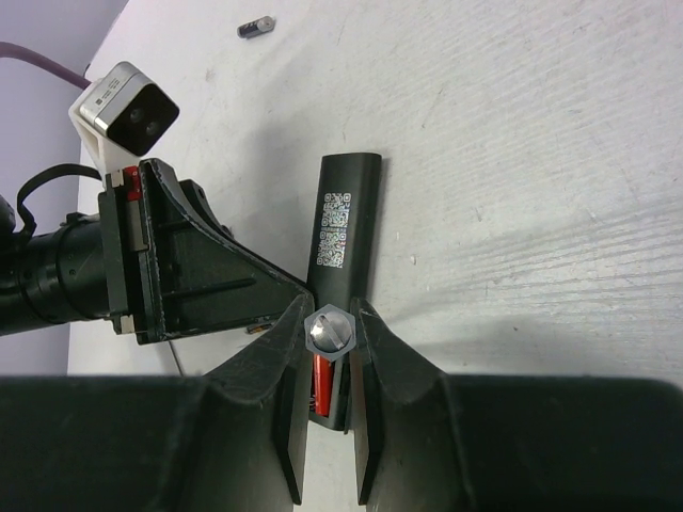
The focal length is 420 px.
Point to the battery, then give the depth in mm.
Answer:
[322,386], 211 mm

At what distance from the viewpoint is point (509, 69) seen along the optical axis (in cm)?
18.0

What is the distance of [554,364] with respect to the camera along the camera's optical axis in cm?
15.6

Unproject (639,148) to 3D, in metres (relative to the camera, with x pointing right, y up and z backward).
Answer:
(0.103, 0.036, -0.143)

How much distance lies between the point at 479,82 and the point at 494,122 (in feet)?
0.072

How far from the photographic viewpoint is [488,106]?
18.6 centimetres

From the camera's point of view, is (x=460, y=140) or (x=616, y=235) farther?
(x=460, y=140)

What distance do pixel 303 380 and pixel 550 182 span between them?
4.97 inches

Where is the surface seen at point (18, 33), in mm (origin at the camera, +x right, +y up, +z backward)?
(-555, 383, -721)

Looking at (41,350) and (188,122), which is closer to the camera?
(188,122)

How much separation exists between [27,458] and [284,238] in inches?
10.15

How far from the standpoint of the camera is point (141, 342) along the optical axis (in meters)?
0.221

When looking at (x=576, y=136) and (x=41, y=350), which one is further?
(x=41, y=350)

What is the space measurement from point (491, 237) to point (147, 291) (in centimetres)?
17.0

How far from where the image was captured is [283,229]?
0.287 metres

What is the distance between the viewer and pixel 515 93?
177mm

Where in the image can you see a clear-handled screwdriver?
(329, 331)

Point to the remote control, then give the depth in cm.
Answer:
(344, 219), 22.5 cm

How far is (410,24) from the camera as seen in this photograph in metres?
0.224

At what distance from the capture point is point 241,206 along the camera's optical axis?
0.330 metres
